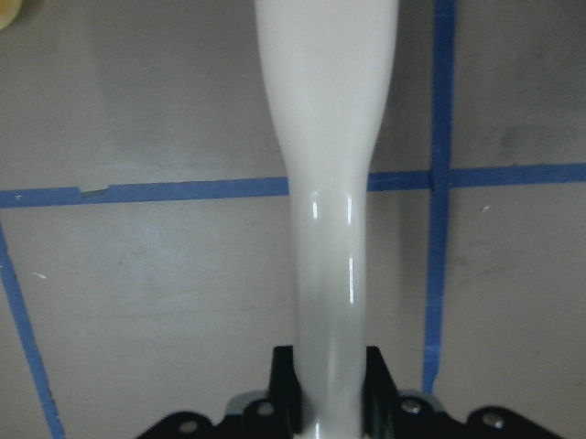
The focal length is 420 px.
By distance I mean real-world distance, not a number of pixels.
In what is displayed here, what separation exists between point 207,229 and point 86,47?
10.6 centimetres

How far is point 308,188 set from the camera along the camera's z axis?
11.2cm

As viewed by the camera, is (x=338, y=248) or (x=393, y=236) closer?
(x=338, y=248)

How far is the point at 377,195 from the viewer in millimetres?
222

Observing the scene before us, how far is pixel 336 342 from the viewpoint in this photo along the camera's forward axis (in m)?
0.118

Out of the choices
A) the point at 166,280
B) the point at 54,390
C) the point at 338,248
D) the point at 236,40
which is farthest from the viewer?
the point at 54,390

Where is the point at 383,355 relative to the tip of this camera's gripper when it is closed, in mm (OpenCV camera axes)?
(40, 23, 95)

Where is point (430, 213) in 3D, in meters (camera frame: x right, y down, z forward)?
(0.070, -0.002, 0.225)

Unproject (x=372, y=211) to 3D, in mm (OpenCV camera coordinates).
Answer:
(39, -3, 225)

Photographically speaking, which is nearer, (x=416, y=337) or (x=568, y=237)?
(x=568, y=237)

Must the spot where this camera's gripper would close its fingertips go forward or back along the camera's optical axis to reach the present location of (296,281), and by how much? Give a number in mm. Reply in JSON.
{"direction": "back", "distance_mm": 40}

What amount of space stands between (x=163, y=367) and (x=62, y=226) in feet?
0.341

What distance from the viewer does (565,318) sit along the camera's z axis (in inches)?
9.54

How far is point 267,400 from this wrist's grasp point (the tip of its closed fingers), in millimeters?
49

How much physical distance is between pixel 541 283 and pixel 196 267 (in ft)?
0.635

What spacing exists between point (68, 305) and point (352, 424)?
19.8 centimetres

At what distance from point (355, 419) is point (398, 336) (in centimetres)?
13.2

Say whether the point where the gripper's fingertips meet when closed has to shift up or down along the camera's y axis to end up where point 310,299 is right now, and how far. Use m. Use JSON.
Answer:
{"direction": "up", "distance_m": 0.037}

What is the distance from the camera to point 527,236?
0.227 m

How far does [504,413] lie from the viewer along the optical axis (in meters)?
0.105

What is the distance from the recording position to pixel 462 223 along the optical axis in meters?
0.226

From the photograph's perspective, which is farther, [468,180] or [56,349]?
[56,349]

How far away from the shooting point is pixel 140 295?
0.247 metres

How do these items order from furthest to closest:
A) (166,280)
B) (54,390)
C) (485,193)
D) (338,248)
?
(54,390) > (166,280) > (485,193) > (338,248)

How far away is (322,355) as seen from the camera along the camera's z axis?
0.119 metres

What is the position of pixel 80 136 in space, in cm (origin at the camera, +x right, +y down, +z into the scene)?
(-11.2, -4.1, 21.7)

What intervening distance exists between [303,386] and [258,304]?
0.126 meters
